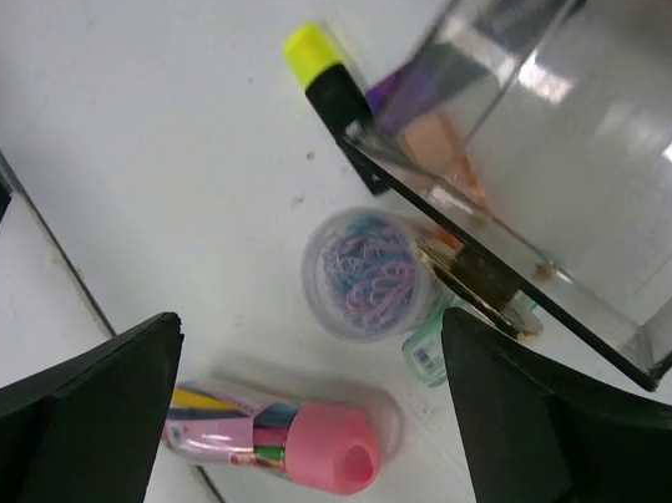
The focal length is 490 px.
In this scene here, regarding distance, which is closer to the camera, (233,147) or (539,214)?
(539,214)

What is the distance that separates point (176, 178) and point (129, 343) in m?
0.248

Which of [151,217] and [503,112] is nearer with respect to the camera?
[503,112]

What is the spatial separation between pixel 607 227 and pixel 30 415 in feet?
0.709

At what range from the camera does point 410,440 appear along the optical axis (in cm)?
25.3

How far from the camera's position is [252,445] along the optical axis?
253 millimetres

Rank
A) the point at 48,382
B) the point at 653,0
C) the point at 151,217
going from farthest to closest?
the point at 151,217, the point at 653,0, the point at 48,382

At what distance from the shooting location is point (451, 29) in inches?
9.67

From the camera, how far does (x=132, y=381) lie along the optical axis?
0.365 ft

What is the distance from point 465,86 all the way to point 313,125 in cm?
8.9

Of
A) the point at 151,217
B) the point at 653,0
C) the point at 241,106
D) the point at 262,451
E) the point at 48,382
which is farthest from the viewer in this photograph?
the point at 151,217

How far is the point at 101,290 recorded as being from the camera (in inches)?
15.03

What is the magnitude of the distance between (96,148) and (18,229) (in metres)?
0.130

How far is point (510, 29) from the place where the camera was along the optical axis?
0.221 m

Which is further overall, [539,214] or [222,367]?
[222,367]

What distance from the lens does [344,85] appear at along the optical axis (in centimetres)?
26.2

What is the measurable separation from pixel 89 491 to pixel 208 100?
28.1cm

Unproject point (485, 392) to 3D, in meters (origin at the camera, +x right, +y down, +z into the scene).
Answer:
(0.033, 0.031, 0.108)

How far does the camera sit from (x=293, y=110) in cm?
29.3

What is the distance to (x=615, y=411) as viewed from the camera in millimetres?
72

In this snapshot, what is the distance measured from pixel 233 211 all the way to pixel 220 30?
12.1 centimetres

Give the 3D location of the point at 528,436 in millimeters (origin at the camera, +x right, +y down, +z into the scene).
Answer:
(34, 32, 86)

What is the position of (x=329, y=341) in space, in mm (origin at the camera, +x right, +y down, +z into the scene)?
(-4, 51, 278)
